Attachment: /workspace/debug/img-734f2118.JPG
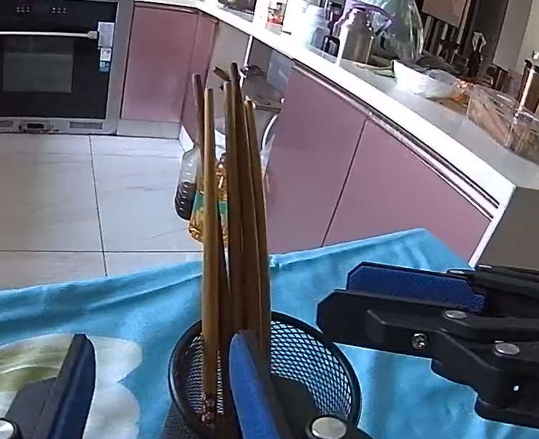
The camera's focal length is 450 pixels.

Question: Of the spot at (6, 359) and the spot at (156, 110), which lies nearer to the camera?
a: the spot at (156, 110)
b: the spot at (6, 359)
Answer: b

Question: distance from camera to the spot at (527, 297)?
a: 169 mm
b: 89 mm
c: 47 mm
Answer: a

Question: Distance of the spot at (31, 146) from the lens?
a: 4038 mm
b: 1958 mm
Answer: b

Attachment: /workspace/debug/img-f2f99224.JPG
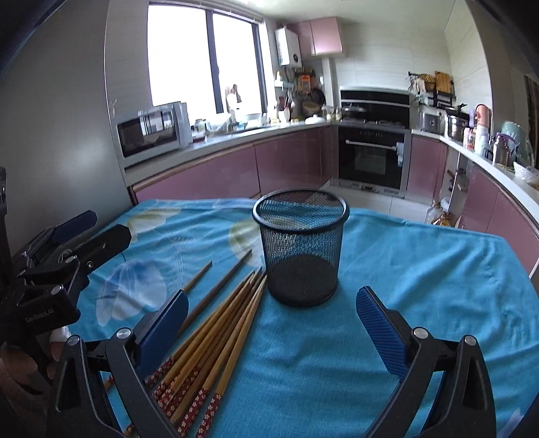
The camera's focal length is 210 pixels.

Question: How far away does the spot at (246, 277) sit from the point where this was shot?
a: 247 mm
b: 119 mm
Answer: a

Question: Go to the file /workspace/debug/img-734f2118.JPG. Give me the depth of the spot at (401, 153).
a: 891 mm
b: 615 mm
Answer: a

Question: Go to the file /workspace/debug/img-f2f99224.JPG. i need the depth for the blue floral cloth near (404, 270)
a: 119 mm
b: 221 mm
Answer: b

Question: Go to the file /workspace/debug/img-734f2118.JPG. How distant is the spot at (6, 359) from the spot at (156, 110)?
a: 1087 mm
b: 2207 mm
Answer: b

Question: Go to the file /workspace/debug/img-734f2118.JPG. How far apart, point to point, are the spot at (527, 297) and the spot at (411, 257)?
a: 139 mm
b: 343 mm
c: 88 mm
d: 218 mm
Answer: b

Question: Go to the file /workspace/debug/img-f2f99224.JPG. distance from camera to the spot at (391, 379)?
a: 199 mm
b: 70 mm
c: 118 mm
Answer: c

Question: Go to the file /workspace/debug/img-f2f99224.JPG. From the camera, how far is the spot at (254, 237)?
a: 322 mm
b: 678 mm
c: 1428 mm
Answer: a

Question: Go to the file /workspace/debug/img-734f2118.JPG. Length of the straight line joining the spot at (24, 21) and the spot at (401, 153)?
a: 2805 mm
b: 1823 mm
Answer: b

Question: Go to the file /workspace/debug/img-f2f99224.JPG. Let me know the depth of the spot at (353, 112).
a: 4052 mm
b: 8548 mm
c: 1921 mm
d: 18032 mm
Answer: c

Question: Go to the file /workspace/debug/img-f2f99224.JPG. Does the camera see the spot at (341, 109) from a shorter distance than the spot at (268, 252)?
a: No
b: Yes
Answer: a

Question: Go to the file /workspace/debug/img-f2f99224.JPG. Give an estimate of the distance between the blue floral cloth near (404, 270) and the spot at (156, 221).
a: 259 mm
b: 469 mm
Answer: b

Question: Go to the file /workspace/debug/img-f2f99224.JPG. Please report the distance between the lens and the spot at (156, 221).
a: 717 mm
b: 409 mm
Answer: b

